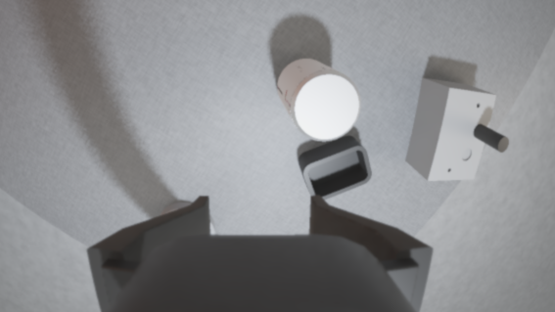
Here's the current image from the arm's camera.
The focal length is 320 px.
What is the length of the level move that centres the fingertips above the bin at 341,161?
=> Roughly 15.8 centimeters.
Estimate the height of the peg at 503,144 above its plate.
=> Roughly 5.4 centimeters.
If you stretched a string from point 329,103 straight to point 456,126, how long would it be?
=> Roughly 20.7 centimeters.
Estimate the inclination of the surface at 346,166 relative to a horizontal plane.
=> Roughly 1°.
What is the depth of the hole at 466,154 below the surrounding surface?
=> Roughly 0.3 centimeters.
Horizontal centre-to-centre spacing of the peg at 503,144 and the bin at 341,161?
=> Roughly 21.3 centimeters.
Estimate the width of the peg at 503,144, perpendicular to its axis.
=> Roughly 2.2 centimeters.
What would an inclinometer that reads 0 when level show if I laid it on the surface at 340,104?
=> Roughly 0°.
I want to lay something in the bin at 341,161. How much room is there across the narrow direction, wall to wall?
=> Roughly 4.9 centimeters.
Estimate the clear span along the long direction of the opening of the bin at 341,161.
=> Roughly 7.9 centimeters.
